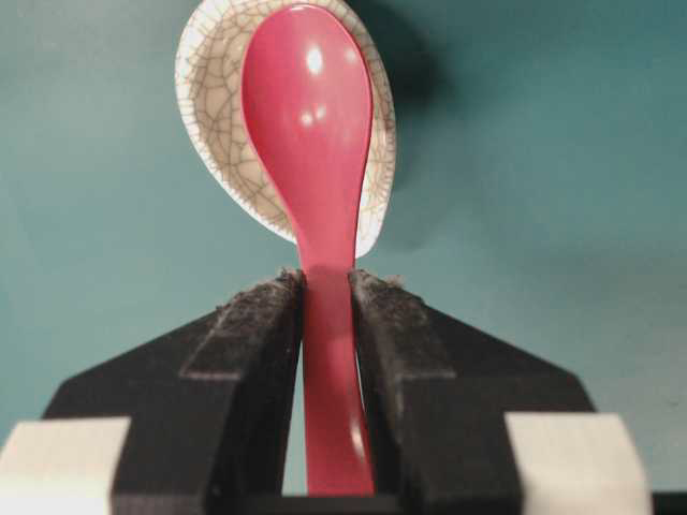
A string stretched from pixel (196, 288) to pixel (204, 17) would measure 0.103 m.
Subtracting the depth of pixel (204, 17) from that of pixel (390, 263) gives 0.045 m.
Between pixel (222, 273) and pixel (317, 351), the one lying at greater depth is pixel (222, 273).
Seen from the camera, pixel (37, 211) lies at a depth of 0.270 m.
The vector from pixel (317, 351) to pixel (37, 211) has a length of 0.162 m.
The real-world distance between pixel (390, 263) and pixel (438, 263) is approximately 0.018 m.
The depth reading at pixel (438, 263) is 0.254 m.
